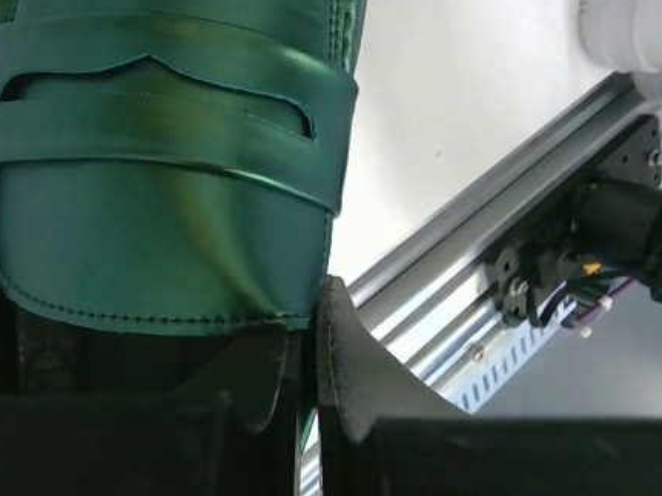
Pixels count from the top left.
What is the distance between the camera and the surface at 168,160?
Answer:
0.101 m.
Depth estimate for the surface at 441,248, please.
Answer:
It's 0.373 m away.
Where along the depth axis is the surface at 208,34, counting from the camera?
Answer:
0.105 m from the camera.
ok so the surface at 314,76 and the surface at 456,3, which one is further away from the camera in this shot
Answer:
The surface at 456,3 sits farther back.
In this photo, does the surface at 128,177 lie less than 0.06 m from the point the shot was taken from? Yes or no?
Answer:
No.
